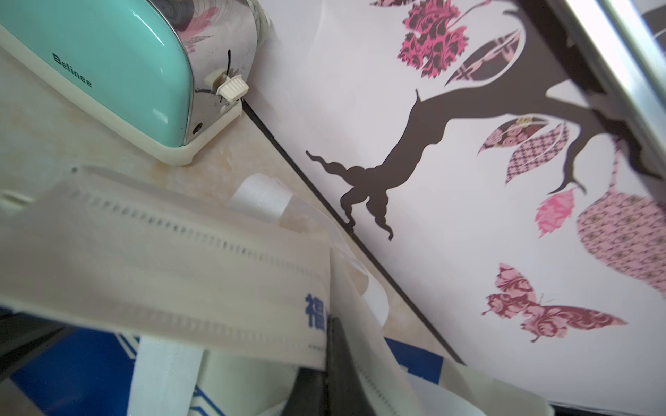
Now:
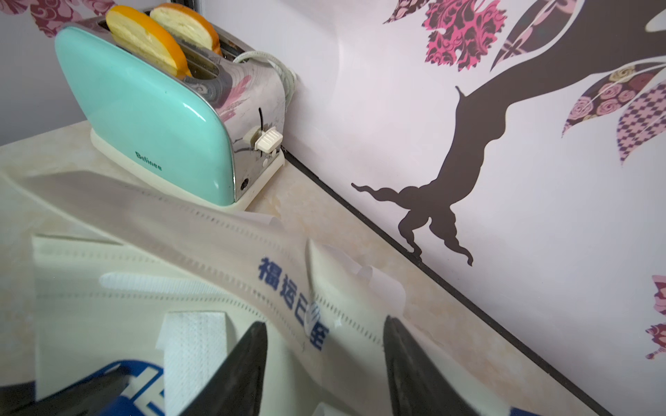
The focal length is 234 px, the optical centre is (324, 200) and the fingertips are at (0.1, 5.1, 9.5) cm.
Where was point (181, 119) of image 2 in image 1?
[132, 35]
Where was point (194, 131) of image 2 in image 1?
[148, 55]
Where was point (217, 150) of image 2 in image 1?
[175, 84]
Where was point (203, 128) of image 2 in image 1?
[162, 54]
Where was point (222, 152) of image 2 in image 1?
[181, 88]
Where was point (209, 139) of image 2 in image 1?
[167, 69]
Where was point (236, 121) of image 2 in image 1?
[201, 58]
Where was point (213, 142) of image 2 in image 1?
[172, 74]
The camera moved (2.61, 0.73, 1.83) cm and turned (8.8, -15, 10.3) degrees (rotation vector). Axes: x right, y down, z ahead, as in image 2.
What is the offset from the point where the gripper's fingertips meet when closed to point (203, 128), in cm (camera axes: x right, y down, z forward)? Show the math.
Same point in image 1: (162, 54)
Lens distortion: small
Corrected for the turn = (162, 54) rotated by (-8.8, 15, -10.3) degrees = (232, 135)
Shift in x = 232 - 203 = 29 px
Pixels from centre = 232 - 324 = -92 px
Depth = (focal length * move right - pixels from centre * move ahead) / shift = (234 * 2.61 - (-92) * 1.83) / 29 = (610.74 - (-168.36)) / 29 = 779.1 / 29 = 26.9 cm
Right of the camera: about -13.9 cm
Down from the camera: about -7.6 cm
From the fingertips = (right, down, depth) - fingertips = (-13.9, -7.6, 26.9) - (0.1, 5.1, 9.5) = (-14.0, -12.7, 17.4) cm
Between the fingers? no
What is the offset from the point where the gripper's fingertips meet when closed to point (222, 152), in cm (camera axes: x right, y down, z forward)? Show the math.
Same point in image 1: (181, 88)
Lens distortion: small
Corrected for the turn = (181, 88) rotated by (-8.8, 15, -10.3) degrees = (248, 157)
Shift in x = 248 - 222 = 26 px
Pixels from centre = 248 - 324 = -76 px
Depth = (focal length * move right - pixels from centre * move ahead) / shift = (234 * 2.61 - (-76) * 1.83) / 26 = (610.74 - (-139.08)) / 26 = 749.82 / 26 = 28.8 cm
Right of the camera: about -12.6 cm
Down from the camera: about -5.5 cm
From the fingertips = (right, down, depth) - fingertips = (-12.6, -5.5, 28.8) - (0.1, 5.1, 9.5) = (-12.7, -10.6, 19.3) cm
Between the fingers? no
